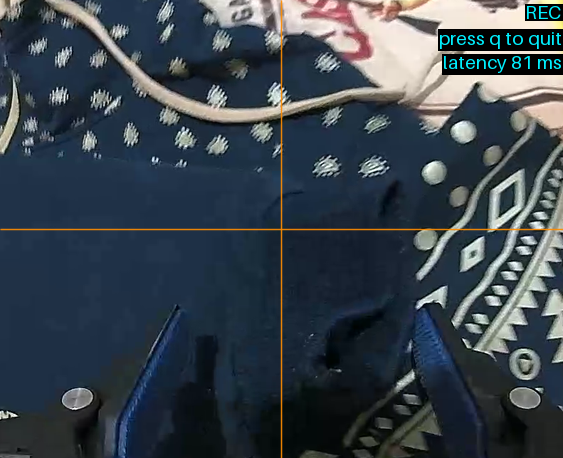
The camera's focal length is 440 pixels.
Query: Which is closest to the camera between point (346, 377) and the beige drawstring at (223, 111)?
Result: point (346, 377)
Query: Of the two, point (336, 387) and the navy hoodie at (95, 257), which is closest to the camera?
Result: point (336, 387)
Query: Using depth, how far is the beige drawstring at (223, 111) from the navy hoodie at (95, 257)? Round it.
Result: ~9 cm
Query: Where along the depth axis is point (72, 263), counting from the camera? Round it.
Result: ~18 cm
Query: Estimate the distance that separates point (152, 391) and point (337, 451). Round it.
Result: ~7 cm
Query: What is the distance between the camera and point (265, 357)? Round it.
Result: ~13 cm
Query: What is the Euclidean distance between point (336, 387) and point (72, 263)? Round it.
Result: ~13 cm
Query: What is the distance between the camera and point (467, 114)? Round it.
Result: ~14 cm
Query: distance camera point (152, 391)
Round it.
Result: ~9 cm
